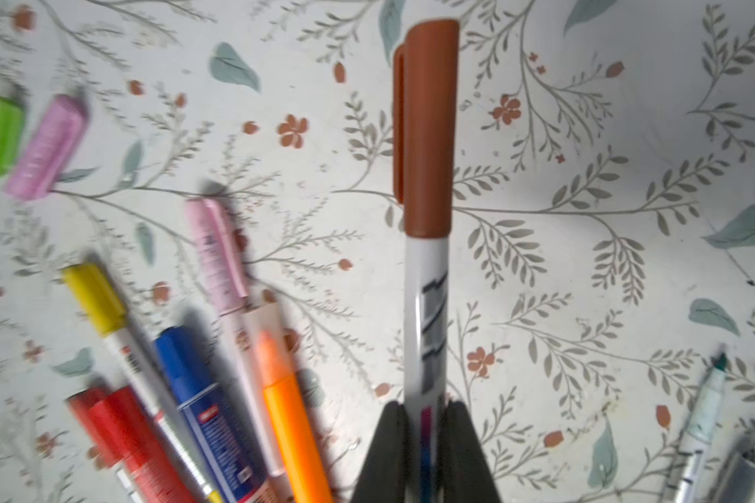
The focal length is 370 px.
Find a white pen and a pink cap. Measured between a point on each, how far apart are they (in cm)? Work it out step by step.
White pen: at (207, 217), depth ≈ 18.3 cm
Pink cap: at (50, 149), depth ≈ 19.7 cm
Offset in the image plane ≈ 9.9 cm
Depth offset = 19.7 − 18.3 = 1.4 cm
Total distance = √(offset in the image plane² + depth offset²) = √(9.9² + 1.4²) = 10.0 cm
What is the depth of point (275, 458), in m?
0.182
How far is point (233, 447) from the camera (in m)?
0.179
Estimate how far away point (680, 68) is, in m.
0.165
